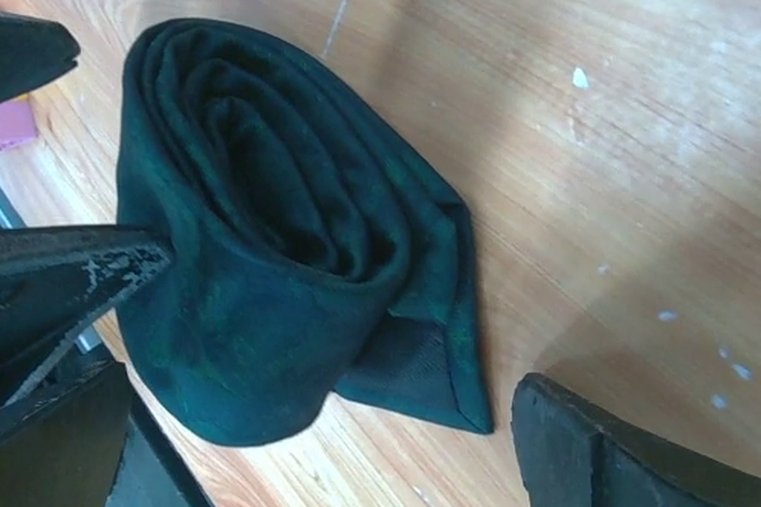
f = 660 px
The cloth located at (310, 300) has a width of 0.070 metres.
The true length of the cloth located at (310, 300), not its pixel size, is 0.099 metres.
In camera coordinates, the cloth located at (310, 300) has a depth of 0.136 metres.
